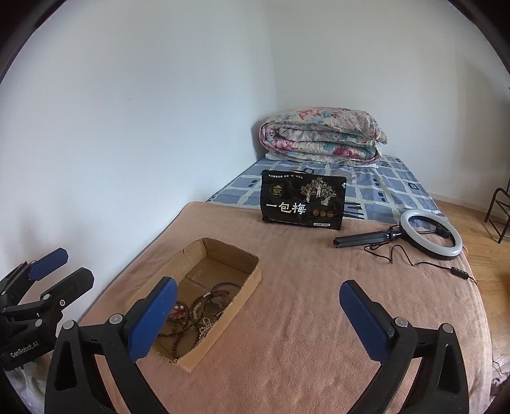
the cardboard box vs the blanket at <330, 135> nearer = cardboard box
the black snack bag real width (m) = 0.15
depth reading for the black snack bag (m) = 0.53
